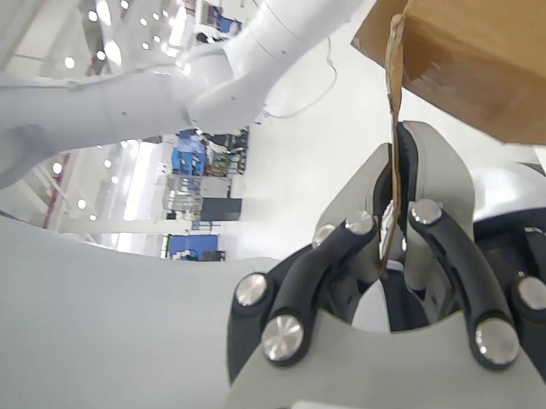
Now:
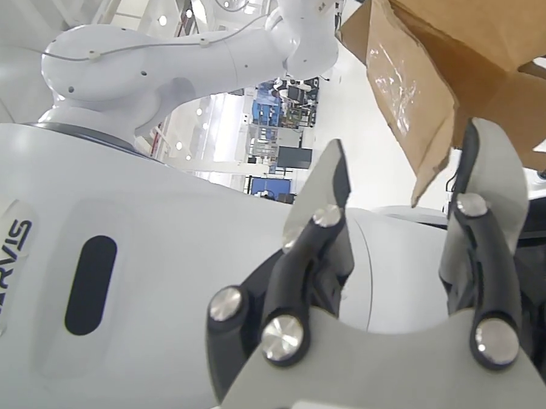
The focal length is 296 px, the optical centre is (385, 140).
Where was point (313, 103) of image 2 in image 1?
[243, 148]
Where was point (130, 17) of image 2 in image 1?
[30, 59]
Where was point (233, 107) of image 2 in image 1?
[149, 156]
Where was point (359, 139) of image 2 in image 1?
[297, 187]
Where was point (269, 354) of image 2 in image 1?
on the gripper
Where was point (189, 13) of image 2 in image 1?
[101, 55]
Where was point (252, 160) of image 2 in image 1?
[172, 216]
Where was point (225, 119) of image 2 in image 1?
[139, 171]
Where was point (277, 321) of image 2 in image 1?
on the gripper
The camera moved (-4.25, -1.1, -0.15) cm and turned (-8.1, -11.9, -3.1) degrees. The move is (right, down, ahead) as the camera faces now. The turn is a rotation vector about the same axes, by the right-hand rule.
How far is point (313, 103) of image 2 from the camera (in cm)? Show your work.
Match in image 1: (243, 148)
Lens distortion: small
Corrected for the turn = (243, 148) rotated by (8.1, 11.9, 3.1) degrees = (313, 101)
Disparity in y = 101 - 103 = -2 px, too small to triangulate
Depth ≈ 572.4 cm
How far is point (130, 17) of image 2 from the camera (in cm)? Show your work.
Match in image 1: (30, 59)
Lens distortion: too large to triangulate
Depth ≈ 429.4 cm
